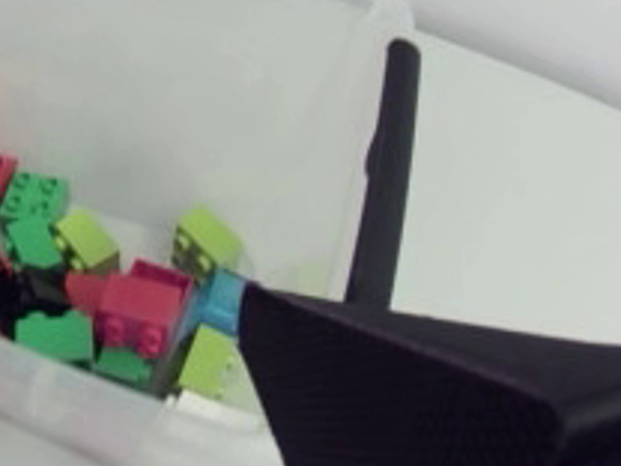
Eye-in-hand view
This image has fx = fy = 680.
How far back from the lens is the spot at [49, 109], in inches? Approximately 12.4 in.
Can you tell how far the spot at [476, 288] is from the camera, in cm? Approximately 40.5 cm.
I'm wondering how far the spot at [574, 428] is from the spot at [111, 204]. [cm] Approximately 33.6 cm.
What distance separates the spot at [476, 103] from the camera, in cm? Approximately 49.3 cm.
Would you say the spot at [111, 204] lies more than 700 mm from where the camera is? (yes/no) No.
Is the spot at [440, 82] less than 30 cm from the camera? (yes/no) No.
